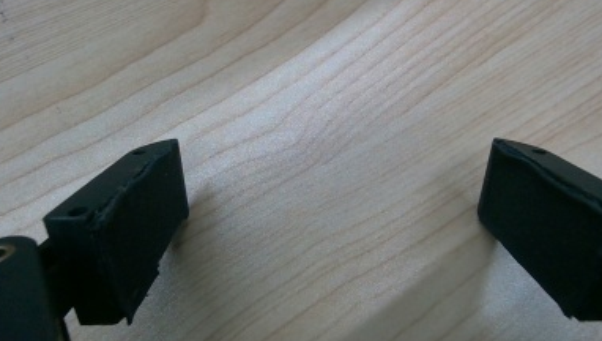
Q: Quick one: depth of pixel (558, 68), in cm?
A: about 12.5 cm
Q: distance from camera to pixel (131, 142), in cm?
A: about 11.5 cm
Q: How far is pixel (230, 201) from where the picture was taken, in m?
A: about 0.106 m
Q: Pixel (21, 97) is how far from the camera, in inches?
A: about 4.8 in
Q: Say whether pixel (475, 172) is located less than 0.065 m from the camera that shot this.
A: nope
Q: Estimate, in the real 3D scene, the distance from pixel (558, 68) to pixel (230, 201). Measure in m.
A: about 0.130 m
